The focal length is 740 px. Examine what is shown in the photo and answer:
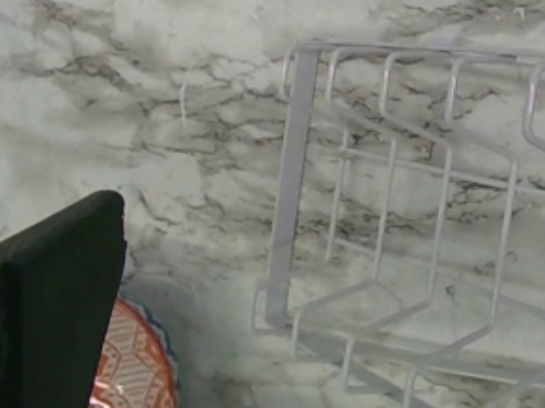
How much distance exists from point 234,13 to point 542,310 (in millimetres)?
230

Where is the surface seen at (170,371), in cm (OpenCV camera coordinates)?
(-4.9, 8.2, 38.6)

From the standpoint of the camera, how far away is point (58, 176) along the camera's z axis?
1.475 ft

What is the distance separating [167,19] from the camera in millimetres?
418

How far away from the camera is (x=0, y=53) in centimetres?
45.1

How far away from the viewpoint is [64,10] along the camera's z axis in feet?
1.431

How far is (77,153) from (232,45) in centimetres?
11.3

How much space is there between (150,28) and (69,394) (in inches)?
12.61

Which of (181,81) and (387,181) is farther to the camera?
(181,81)

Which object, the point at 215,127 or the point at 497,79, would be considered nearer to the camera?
the point at 497,79

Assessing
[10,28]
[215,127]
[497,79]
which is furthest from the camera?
[10,28]

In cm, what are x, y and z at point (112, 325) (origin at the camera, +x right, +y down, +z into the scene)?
(-7.8, 5.9, 39.1)

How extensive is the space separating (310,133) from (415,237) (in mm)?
80

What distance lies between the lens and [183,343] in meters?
0.439

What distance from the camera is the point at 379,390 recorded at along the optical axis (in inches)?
16.04

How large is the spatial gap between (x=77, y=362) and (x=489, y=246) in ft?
0.942

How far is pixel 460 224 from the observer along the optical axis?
0.384 m

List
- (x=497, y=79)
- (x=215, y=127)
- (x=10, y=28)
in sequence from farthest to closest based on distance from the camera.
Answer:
(x=10, y=28)
(x=215, y=127)
(x=497, y=79)

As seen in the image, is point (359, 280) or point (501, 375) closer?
point (501, 375)

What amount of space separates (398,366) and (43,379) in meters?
0.306

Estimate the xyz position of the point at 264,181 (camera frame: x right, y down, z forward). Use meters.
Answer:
(-0.004, -0.013, 0.413)

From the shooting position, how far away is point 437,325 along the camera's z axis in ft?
1.293

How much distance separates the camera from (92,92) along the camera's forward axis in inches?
17.20
